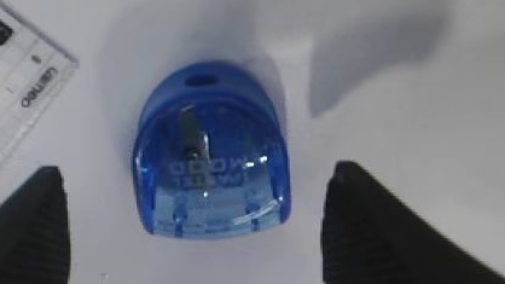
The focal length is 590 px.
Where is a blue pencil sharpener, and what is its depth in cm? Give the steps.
Pixel: (210, 164)
Opposite edges: (196, 65), (220, 236)
Apparent size = √((220 − 196)² + (236 − 65)²) = 173 px
Actual size ≈ 4.1 cm
Distance from the camera = focal length × actual size / apparent size = 590 × 4.1 / 173 = 14.0 cm
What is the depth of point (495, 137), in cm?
15.1
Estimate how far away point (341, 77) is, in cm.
14.6
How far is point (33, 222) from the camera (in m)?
0.095
